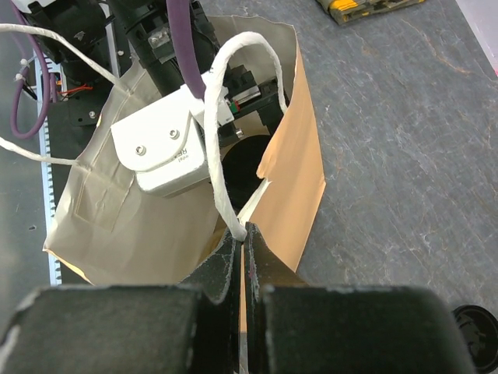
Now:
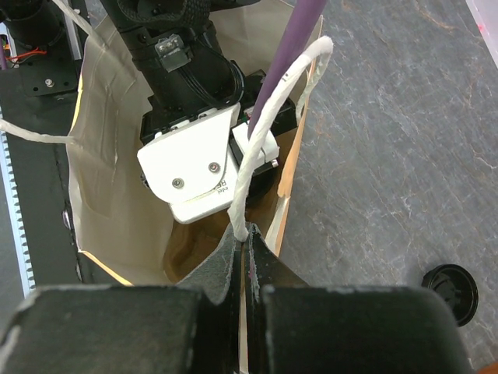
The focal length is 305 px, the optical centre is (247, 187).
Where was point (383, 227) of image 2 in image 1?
[401, 263]
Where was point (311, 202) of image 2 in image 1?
[330, 235]
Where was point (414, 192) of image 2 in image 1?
[433, 229]
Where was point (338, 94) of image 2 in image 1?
[357, 132]
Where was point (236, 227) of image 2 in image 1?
moved
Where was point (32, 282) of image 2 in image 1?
hidden
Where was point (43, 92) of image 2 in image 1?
[86, 122]
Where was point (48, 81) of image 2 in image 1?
[92, 113]
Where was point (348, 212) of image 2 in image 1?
[366, 246]
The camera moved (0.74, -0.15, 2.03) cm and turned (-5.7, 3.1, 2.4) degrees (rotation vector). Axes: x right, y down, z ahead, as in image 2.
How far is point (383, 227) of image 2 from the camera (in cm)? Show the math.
Match in image 1: (401, 263)
Lens distortion: small
Without the rotation = (401, 263) rotated by (5.7, -3.1, -2.4) degrees = (381, 224)
Disparity in y = 224 - 227 = -3 px, too small to triangulate
Depth by eye ≈ 47.5 cm
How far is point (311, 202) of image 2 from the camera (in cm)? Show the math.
Match in image 1: (330, 235)
Lens distortion: small
Without the rotation = (330, 235) rotated by (5.7, -3.1, -2.4) degrees = (313, 201)
Disparity in x = 313 - 311 = 2 px, too small to triangulate
Depth by eye ≈ 46.4 cm
